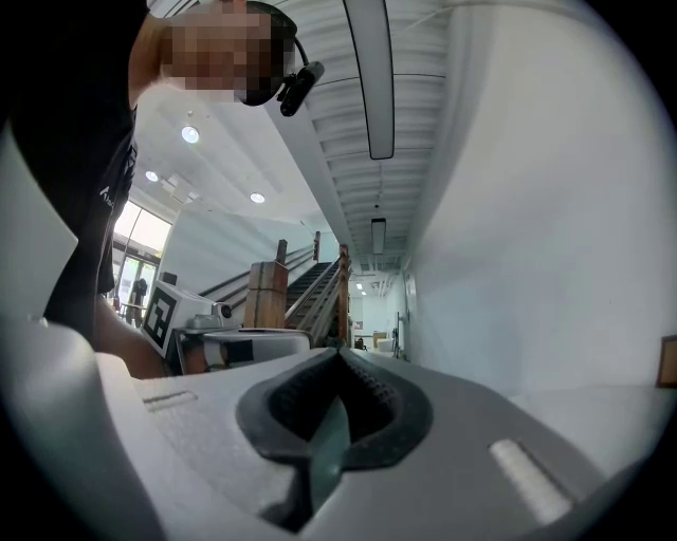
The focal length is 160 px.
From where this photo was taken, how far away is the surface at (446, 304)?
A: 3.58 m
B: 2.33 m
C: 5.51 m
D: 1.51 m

D: 1.51 m

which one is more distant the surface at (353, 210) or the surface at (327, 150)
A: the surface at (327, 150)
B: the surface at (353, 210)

B: the surface at (353, 210)

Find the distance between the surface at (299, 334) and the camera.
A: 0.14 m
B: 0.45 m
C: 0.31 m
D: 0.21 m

A: 0.14 m

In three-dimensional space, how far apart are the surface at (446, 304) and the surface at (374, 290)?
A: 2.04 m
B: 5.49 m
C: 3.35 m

C: 3.35 m

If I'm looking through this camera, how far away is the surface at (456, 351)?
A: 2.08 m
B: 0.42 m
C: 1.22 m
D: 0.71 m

C: 1.22 m

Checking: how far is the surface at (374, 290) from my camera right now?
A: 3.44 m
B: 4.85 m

B: 4.85 m

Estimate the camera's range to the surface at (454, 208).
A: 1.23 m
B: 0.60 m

A: 1.23 m

